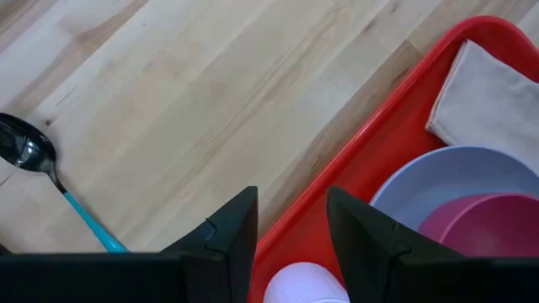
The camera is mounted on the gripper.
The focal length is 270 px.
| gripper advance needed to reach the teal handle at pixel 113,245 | 12.9 cm |
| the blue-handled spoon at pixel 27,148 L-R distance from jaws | 23.7 cm to the left |
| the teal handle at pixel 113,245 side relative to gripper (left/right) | left |
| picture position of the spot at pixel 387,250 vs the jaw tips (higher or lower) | lower |
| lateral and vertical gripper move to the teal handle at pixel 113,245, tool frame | 17.1 cm to the left / 12.6 cm down |
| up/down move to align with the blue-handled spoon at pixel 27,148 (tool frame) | 2.5 cm down |
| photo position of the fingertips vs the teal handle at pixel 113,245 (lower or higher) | higher |
